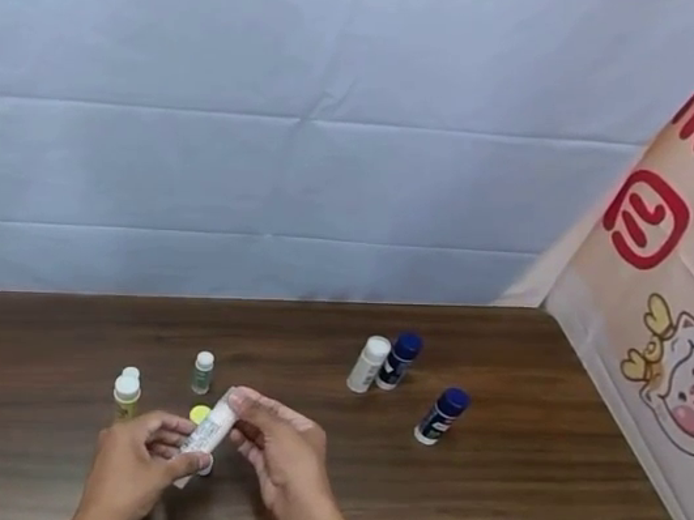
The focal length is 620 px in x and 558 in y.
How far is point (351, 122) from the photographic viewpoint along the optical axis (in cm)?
62.3

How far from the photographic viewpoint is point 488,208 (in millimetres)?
773

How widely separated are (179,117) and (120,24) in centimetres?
11.6

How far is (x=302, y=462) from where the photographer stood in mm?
521

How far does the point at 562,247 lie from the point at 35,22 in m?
0.68

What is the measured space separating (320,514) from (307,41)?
425mm

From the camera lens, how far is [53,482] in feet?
2.03

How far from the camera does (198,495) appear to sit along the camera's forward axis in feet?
2.14

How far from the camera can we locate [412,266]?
2.812 ft

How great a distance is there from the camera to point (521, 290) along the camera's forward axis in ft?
3.09

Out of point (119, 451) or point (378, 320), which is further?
point (378, 320)

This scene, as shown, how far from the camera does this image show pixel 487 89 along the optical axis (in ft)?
2.04

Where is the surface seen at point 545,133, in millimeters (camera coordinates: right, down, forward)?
(184, -138, 681)

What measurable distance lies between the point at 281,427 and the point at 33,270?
40.4 cm

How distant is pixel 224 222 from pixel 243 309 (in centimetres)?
19.9

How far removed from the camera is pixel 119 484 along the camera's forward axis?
48.3cm

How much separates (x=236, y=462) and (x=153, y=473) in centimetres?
19.0

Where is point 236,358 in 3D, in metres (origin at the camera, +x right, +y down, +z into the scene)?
(-0.136, 0.138, 0.785)

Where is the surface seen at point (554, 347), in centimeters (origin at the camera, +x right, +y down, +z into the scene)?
(25.1, 12.2, 91.4)
